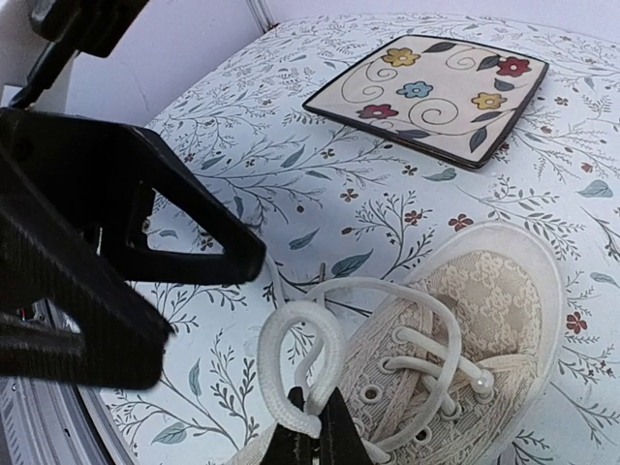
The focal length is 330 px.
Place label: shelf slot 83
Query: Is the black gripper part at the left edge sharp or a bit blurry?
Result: A bit blurry
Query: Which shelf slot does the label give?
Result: Slot 83
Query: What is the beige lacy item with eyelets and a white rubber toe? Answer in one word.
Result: Shoe
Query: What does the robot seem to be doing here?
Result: It seems to be handling the white lace of a shoe.
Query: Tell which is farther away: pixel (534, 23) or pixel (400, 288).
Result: pixel (534, 23)
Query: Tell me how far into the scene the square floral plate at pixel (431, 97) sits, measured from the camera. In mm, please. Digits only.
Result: 299
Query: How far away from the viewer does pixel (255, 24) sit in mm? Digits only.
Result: 704
